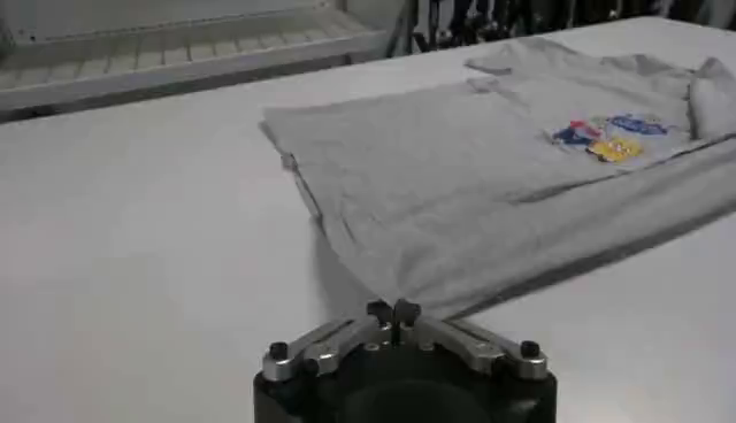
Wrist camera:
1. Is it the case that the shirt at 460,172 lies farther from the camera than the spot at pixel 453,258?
Yes.
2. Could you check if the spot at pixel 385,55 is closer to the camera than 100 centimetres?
No.
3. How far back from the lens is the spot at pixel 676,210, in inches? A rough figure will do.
12 inches.
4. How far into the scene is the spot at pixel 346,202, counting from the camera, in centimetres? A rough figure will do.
It's 33 centimetres away.
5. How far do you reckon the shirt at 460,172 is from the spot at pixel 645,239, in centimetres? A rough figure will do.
The distance is about 16 centimetres.
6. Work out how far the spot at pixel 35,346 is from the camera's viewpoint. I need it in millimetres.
It's roughly 235 millimetres from the lens.
